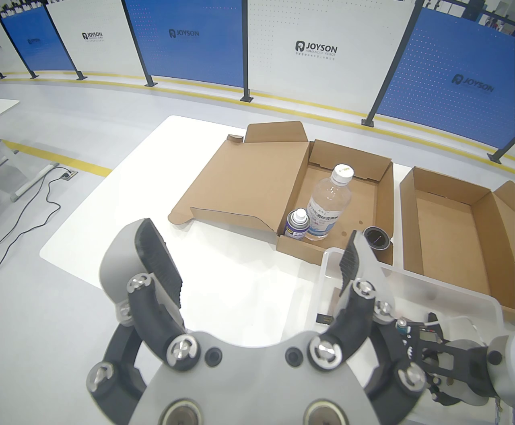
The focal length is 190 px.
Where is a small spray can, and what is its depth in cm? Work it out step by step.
Location: (297, 221)
Edge pixels: (286, 220), (308, 226)
Size in the image = √((308 − 286)² + (226 − 220)²) = 23 px
True size ≈ 4.0 cm
Depth = focal length × true size ÷ size in the image = 190 × 4.0 ÷ 23 = 33.0 cm
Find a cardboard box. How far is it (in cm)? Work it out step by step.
Location: (251, 183)
Edge pixels: (206, 164), (393, 217)
Size in the image = √((393 − 206)² + (217 − 164)²) = 194 px
True size ≈ 48.3 cm
Depth = focal length × true size ÷ size in the image = 190 × 48.3 ÷ 194 = 47.3 cm
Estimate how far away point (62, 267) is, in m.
0.40
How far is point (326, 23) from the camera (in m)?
1.61
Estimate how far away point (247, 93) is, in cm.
234.4
